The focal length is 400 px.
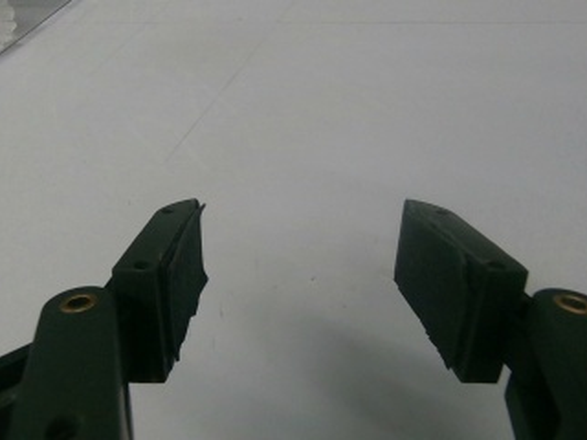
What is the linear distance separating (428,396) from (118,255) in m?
0.130

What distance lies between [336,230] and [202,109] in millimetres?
116

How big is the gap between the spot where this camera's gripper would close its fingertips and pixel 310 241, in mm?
42

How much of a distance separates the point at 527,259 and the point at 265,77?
0.534 ft

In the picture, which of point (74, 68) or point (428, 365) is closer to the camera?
point (428, 365)

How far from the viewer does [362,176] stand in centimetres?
17.0

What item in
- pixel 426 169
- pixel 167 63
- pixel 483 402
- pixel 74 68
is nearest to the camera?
pixel 483 402

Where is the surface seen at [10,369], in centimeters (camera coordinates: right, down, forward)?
(-4.5, 2.4, 6.0)

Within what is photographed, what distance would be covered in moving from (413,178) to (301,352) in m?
0.084

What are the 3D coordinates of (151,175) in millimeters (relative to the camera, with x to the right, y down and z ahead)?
(-72, -23, 198)

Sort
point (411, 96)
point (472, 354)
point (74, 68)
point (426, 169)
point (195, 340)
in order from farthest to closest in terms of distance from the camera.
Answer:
1. point (74, 68)
2. point (411, 96)
3. point (426, 169)
4. point (195, 340)
5. point (472, 354)

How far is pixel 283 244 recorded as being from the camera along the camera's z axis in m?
0.156

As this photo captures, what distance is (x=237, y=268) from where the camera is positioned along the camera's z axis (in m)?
0.152

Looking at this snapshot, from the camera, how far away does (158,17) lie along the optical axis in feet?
1.030

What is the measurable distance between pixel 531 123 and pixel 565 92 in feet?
0.084

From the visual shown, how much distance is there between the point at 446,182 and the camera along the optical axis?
0.161 meters

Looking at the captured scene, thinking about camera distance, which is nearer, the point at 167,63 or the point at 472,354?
the point at 472,354

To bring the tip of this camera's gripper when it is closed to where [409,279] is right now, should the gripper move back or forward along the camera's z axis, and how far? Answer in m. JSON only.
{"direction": "back", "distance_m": 0.018}

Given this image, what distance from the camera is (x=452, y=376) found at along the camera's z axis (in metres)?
0.118

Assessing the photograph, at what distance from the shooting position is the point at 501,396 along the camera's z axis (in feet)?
0.370

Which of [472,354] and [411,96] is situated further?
[411,96]

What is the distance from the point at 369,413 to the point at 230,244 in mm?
80

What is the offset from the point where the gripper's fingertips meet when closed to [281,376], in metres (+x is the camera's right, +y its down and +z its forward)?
(-0.006, 0.041, 0.012)

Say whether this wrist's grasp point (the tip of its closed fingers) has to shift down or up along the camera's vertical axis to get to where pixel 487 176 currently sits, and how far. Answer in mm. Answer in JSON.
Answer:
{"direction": "up", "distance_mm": 25}

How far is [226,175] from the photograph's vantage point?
186mm

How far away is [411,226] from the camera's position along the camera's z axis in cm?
9.5

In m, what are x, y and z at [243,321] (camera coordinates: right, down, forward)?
(-0.018, 0.036, 0.139)
